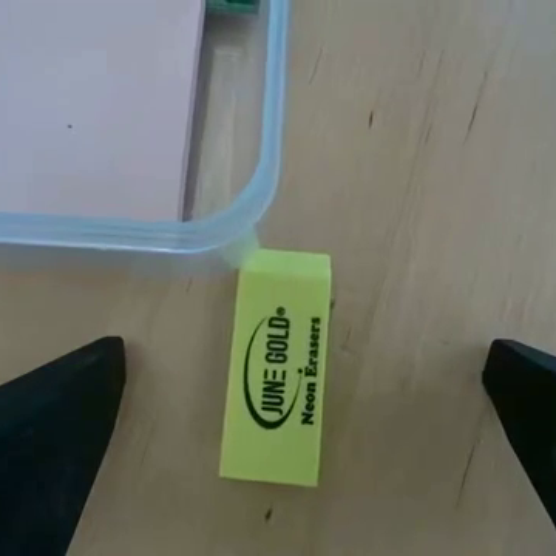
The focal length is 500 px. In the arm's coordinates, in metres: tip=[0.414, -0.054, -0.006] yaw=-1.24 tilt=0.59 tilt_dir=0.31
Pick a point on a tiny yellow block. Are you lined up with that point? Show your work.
Tiny yellow block: at (278, 371)
Going straight down, the gripper lands at: (305, 369)
Error right in the picture ~ -0.007 m
Error up in the picture ~ -0.001 m
Picture right, in the arm's axes = (cos(yaw), sin(yaw)) = (cos(-1.24), sin(-1.24)) = (0.325, -0.946)
Picture up, in the arm's axes = (-sin(yaw), cos(yaw)) = (0.946, 0.325)
Move = error right * picture right + error up * picture up = -0.007 * (0.325, -0.946) + (-0.001) * (0.946, 0.325) = (-0.003, 0.006) m
Goal = tip + move = (0.414, -0.054) + (-0.003, 0.006) = (0.411, -0.048) m
Length of the move = sqrt((-0.003)**2 + 0.006**2) = 0.007 m
Lined up (within 0.02 m)? 0.007 < 0.02, so yes
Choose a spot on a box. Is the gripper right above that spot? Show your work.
Box: at (226, 249)
Going straight down, the gripper lands at: (305, 369)
Error right in the picture ~ -0.017 m
Error up in the picture ~ 0.026 m
Picture right, in the arm's axes = (cos(yaw), sin(yaw)) = (cos(-1.24), sin(-1.24)) = (0.325, -0.946)
Picture up, in the arm's axes = (-sin(yaw), cos(yaw)) = (0.946, 0.325)
Move = error right * picture right + error up * picture up = -0.017 * (0.325, -0.946) + 0.026 * (0.946, 0.325) = (0.019, 0.025) m
Goal = tip + move = (0.414, -0.054) + (0.019, 0.025) = (0.433, -0.029) m
Length of the move = sqrt(0.019**2 + 0.025**2) = 0.031 m
Lined up (within 0.02 m)? 0.031 >= 0.02, so no
